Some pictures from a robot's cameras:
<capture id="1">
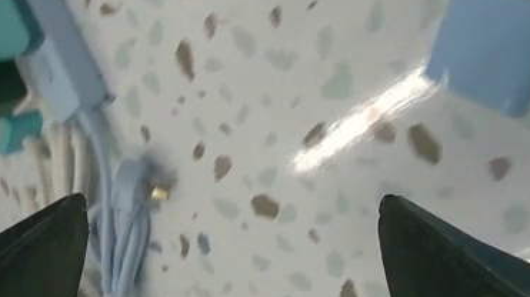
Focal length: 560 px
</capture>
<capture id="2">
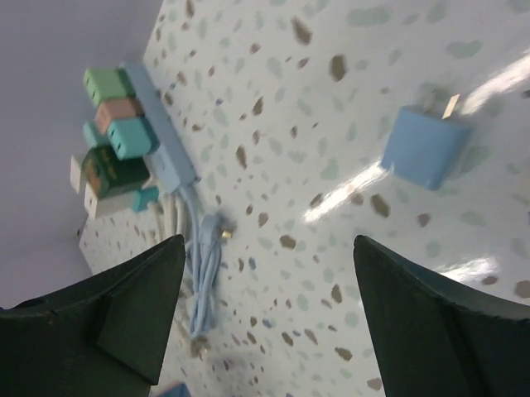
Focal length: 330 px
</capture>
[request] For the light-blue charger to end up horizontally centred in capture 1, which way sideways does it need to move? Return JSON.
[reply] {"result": "left"}
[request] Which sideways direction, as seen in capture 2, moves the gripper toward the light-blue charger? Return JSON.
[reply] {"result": "right"}
